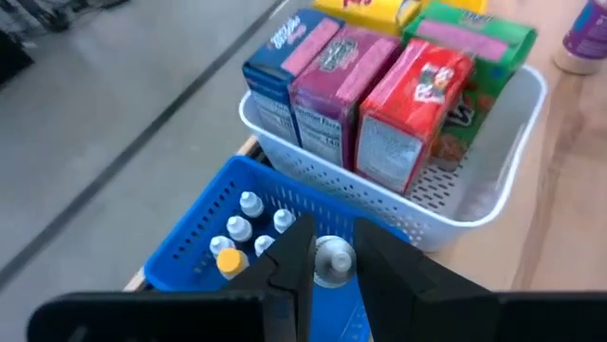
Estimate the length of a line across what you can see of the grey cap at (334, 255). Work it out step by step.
Actual size ≈ 1.6 cm
Edge pixels: (334, 236), (334, 287)
Size in pixels = 287 - 236 = 51 px
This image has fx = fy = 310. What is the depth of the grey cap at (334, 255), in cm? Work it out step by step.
Distance from the camera = focal length · actual size / size in pixels = 310 · 1.6 / 51 = 9.7 cm
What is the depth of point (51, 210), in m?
1.332
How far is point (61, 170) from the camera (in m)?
1.443
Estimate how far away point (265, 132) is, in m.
0.219
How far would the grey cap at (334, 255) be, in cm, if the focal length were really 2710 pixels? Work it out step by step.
Distance from the camera = focal length · actual size / size in pixels = 2710 · 1.6 / 51 = 85.0 cm
